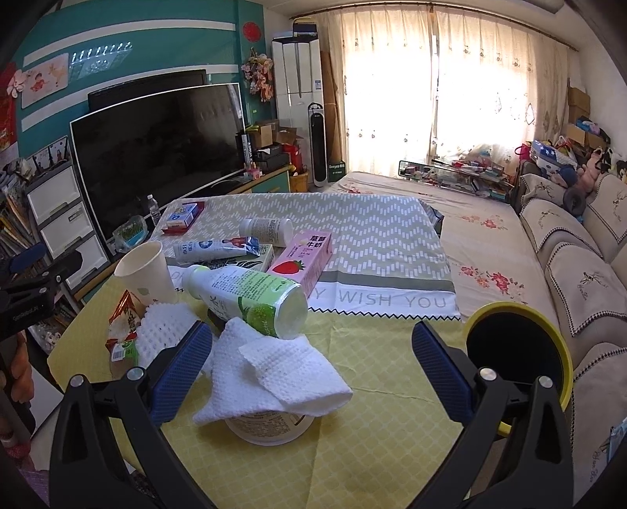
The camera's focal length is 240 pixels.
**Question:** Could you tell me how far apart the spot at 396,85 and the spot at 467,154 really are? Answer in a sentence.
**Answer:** It's about 3.6 feet.

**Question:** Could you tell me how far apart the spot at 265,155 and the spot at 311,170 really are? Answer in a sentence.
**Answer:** It's about 2.1 feet.

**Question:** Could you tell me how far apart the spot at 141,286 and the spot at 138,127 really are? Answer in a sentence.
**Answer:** It's about 5.2 feet.

